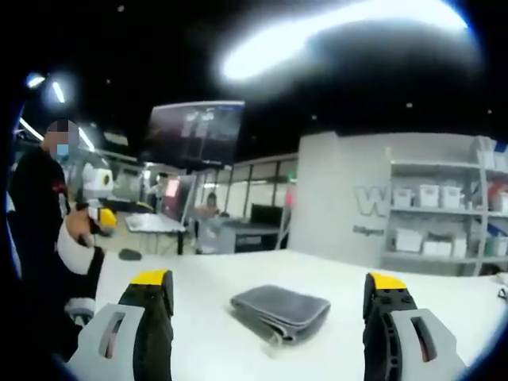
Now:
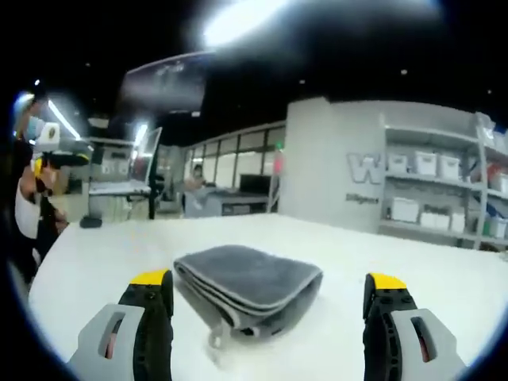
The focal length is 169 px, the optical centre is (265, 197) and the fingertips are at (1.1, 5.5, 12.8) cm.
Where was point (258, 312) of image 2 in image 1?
[294, 326]
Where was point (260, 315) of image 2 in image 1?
[296, 328]
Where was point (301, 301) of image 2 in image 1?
[318, 322]
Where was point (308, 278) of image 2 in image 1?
[321, 307]
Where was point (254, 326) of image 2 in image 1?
[293, 335]
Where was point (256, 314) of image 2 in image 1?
[293, 328]
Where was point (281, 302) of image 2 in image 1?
[306, 321]
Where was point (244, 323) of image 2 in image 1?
[288, 333]
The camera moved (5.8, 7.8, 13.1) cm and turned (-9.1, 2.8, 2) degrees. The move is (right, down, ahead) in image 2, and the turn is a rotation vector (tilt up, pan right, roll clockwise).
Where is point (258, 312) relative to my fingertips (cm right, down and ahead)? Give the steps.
Same point in image 1: (294, 326)
Lens distortion: too large to triangulate
Depth by eye ≈ 14.4 cm
Right of the camera ≈ -0.7 cm
Down from the camera ≈ 11.8 cm
Offset = (right, down, depth) − fingertips = (-0.7, 11.8, 14.4) − (1.1, 5.5, 12.8) = (-1.8, 6.3, 1.6) cm
Between the fingers? no
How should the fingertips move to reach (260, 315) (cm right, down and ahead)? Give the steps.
Same point in image 1: (296, 328)
Lens distortion: too large to triangulate
Depth by eye ≈ 14.5 cm
Right of the camera ≈ -0.5 cm
Down from the camera ≈ 12.4 cm
Offset = (right, down, depth) − fingertips = (-0.5, 12.4, 14.5) − (1.1, 5.5, 12.8) = (-1.6, 6.9, 1.7) cm
Between the fingers? no
